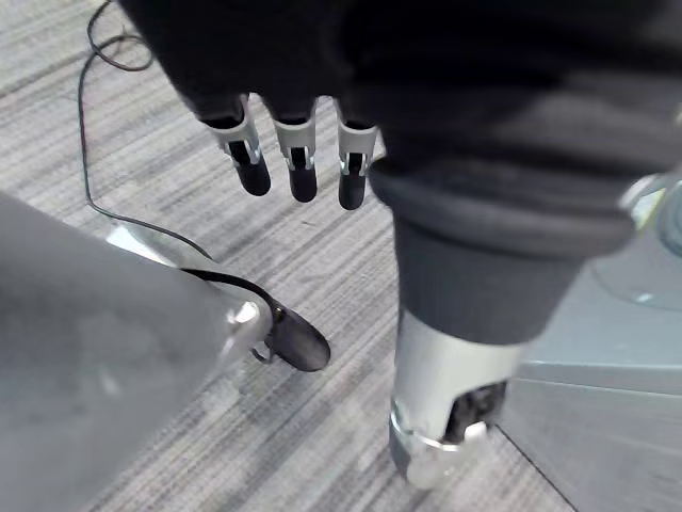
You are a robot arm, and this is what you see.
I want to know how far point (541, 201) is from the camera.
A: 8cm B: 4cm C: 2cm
A
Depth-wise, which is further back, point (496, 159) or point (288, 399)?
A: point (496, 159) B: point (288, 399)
B
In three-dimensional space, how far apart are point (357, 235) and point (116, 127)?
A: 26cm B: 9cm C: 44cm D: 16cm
C
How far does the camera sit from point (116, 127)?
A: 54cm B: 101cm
A
